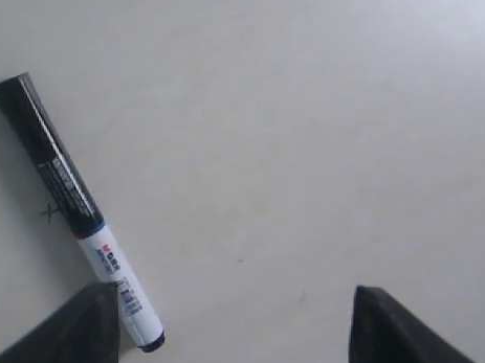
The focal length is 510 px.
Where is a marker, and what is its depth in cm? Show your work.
Pixel: (76, 210)
Edges: (7, 80), (153, 350)
Apparent span = √((153 − 7)² + (350 − 80)²) = 307 px
Actual span ≈ 14.5 cm
Depth = focal length × actual span / apparent span = 510 × 14.5 / 307 = 24.1 cm
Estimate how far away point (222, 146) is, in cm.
27.4
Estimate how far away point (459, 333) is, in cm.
37.7
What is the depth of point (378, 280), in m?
0.34
